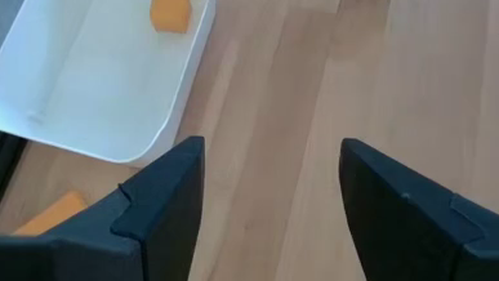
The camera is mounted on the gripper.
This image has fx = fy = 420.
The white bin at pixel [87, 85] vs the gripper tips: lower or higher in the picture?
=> In the picture, the white bin at pixel [87, 85] appears higher than the gripper tips.
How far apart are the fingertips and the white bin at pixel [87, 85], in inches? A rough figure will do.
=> 13 inches away.
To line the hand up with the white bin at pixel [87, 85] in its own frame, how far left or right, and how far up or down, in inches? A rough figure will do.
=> Go 6 inches left and 3 inches down.
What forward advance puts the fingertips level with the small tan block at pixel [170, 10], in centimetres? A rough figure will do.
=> Around 29 centimetres to go.
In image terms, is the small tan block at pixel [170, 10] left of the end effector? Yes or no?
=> Yes
